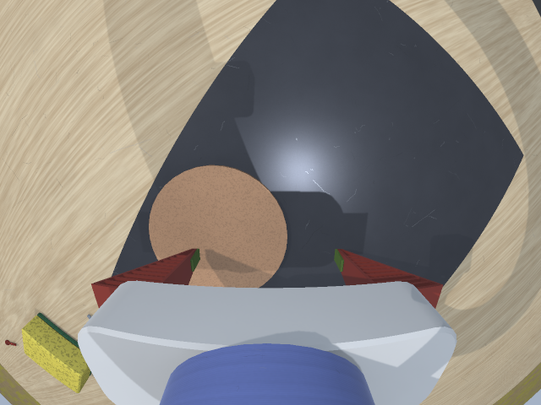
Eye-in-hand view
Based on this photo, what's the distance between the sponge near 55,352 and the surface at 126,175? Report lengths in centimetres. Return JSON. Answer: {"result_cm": 22.9}
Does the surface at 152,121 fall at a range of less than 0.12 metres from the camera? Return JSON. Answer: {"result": false}
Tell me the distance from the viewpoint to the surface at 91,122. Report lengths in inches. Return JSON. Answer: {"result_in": 6.5}
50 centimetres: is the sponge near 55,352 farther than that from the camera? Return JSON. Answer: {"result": false}
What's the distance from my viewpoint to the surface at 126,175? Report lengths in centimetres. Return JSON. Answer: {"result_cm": 17.7}
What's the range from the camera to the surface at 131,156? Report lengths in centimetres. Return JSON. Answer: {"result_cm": 17.4}
